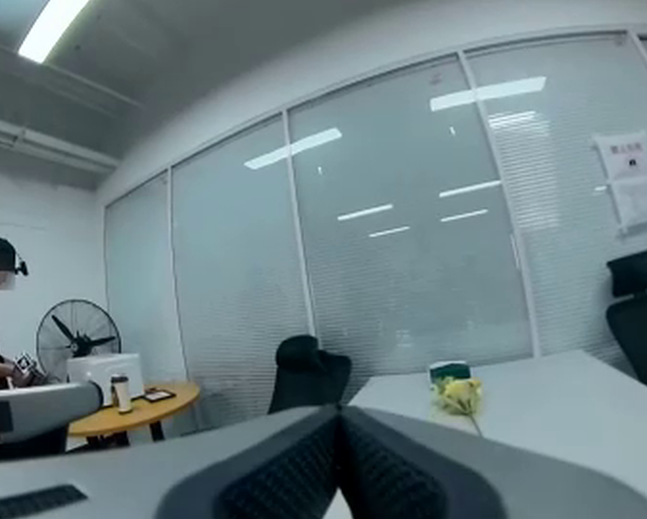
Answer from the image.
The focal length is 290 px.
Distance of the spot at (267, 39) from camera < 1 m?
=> No
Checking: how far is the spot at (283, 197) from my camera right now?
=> 1.70 m
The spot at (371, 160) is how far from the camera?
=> 1.50 m
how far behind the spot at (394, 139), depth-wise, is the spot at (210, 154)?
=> 0.53 m
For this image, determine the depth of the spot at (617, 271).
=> 0.88 m
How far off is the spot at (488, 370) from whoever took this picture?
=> 1.11 m
